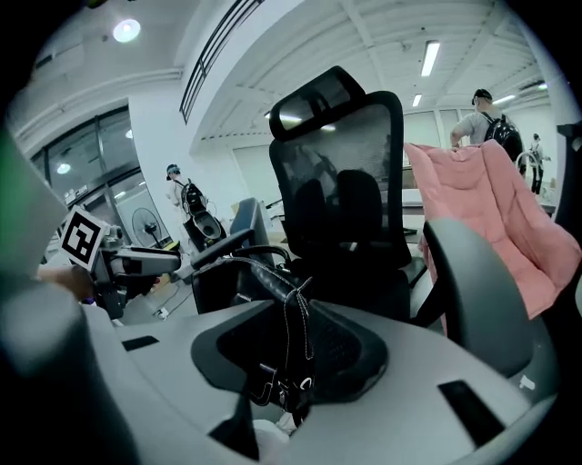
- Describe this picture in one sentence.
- A wide-angle view of a bright indoor workspace with seating in the foreground and people wearing backpacks in the background.
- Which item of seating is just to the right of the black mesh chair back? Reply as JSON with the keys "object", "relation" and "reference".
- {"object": "pink padded chair", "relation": "to the right of", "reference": "black mesh chair back"}
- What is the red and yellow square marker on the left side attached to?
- The marker is black and white.
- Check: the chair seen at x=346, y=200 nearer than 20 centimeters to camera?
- no
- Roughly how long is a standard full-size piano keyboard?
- About 1.2 metres.
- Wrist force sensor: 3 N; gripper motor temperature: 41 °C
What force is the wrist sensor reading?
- The wrist force sensor reads 3 N.
